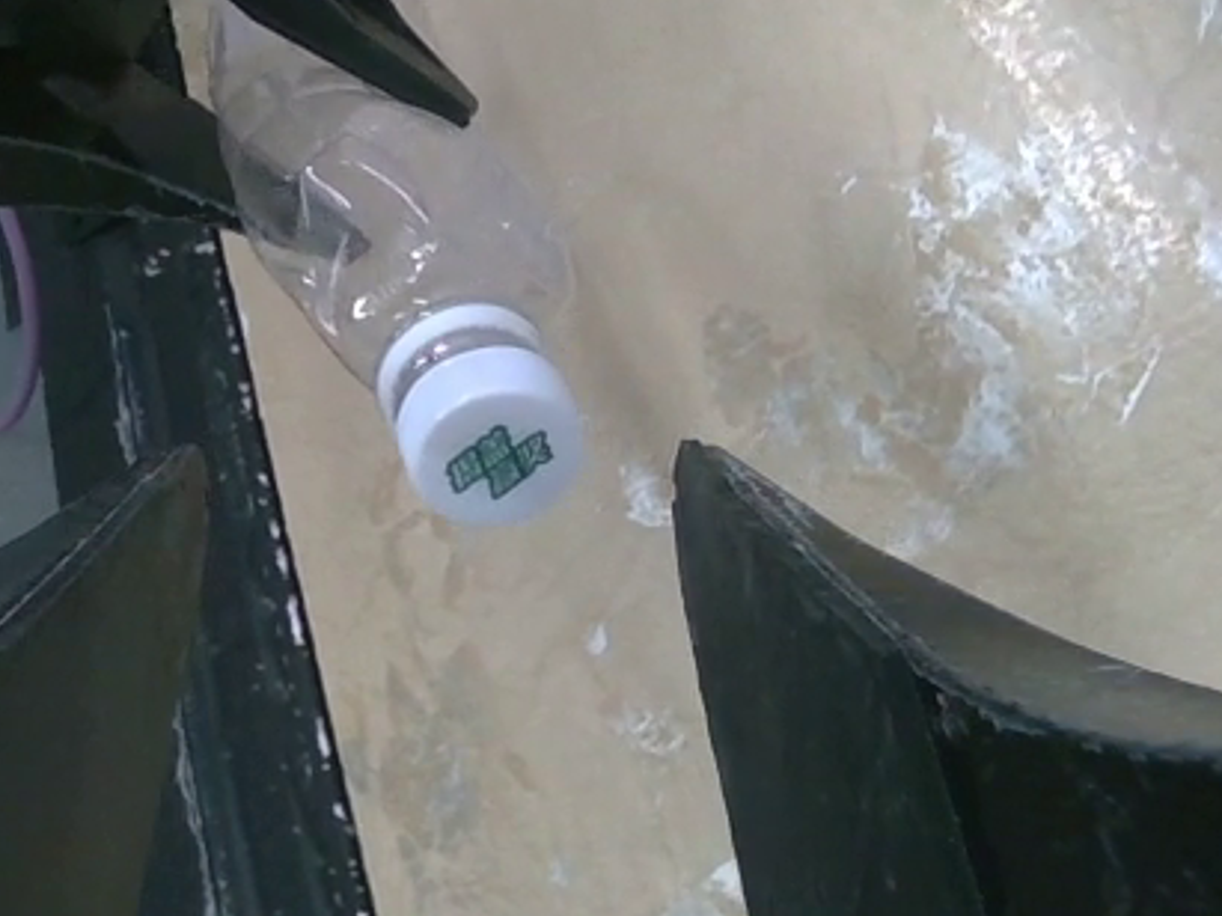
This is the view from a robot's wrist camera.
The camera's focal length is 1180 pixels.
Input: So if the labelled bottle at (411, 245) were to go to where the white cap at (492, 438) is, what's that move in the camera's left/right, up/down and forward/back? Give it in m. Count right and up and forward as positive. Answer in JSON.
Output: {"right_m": 0.014, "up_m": -0.033, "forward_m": -0.024}
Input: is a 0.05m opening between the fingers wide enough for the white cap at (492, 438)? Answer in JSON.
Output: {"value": true}
